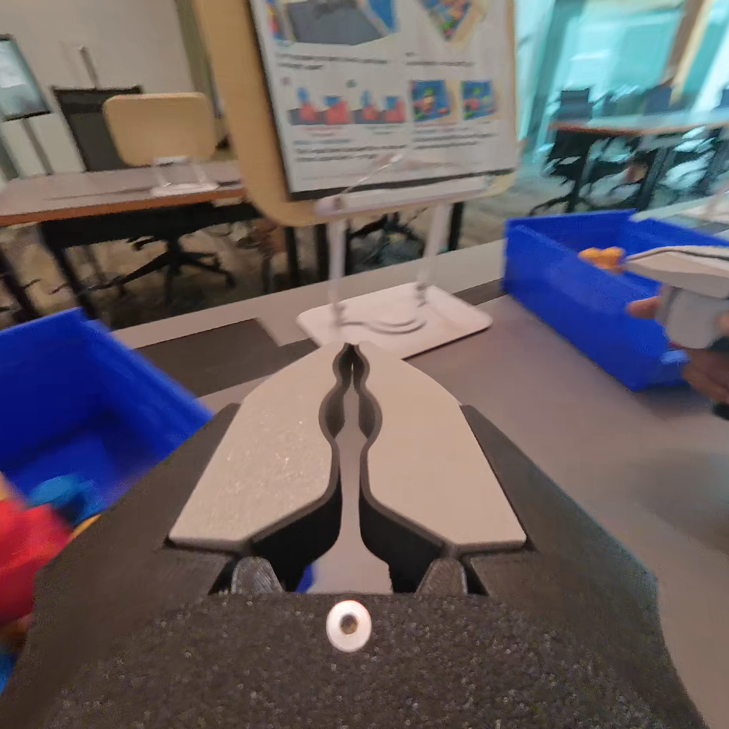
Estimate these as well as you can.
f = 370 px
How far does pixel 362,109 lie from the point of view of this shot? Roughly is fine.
Around 14 in.
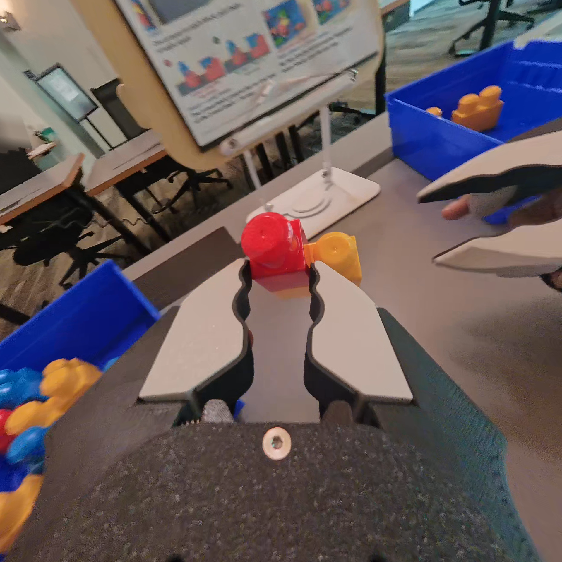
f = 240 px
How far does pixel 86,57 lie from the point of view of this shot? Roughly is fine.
Around 177 in.
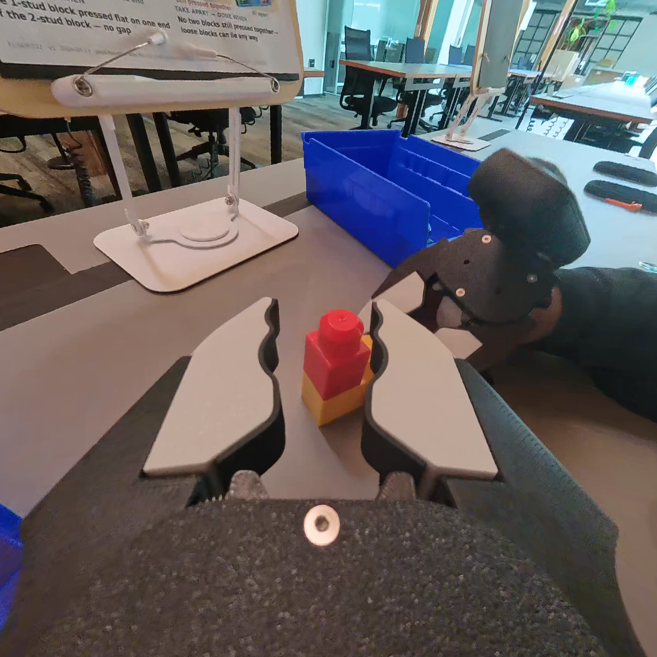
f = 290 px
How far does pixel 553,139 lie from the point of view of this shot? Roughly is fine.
Around 52 in.
